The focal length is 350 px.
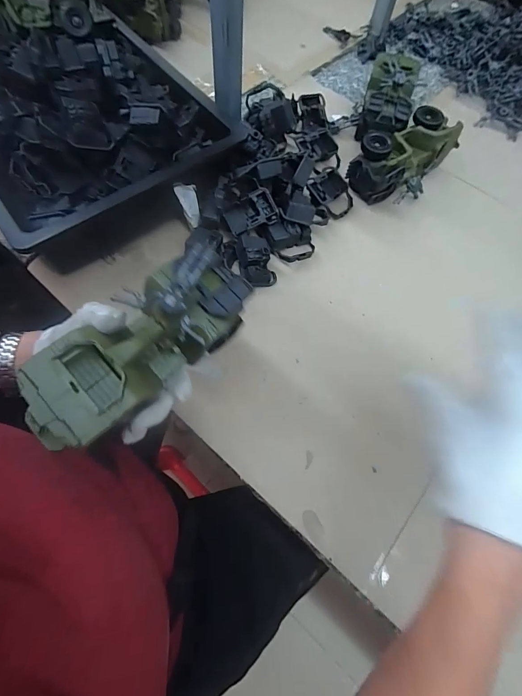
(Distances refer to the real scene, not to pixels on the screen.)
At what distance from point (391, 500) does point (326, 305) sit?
235 mm

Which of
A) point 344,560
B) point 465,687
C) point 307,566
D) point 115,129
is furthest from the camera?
point 307,566

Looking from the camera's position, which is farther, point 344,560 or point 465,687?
point 344,560

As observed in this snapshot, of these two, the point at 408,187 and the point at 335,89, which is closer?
the point at 408,187

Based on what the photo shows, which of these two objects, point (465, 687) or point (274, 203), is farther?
point (274, 203)

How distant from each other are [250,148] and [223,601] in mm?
580

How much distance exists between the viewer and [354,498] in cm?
37.7

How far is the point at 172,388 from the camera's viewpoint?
30.2 cm

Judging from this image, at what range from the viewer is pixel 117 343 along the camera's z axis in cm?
27.7

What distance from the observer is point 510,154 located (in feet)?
1.949

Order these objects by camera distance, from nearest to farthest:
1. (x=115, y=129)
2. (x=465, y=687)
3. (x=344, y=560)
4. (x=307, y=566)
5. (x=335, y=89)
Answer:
(x=465, y=687), (x=344, y=560), (x=115, y=129), (x=307, y=566), (x=335, y=89)

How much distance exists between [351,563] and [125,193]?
451 mm

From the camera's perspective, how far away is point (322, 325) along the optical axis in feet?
1.501

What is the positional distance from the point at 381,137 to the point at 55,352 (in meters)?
0.498

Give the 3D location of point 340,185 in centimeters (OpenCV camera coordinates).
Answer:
(12.3, -25.3, 52.3)

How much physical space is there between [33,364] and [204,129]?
39.4 cm

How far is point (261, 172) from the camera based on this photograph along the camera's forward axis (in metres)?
0.453

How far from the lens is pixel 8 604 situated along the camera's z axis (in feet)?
0.637

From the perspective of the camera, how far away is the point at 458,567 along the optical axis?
0.750 feet

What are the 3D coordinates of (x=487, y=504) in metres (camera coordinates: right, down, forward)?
(0.132, 0.090, 0.215)

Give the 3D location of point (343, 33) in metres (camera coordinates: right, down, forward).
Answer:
(0.173, -0.662, 0.679)

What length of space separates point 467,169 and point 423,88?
225mm

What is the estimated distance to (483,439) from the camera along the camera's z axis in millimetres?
229
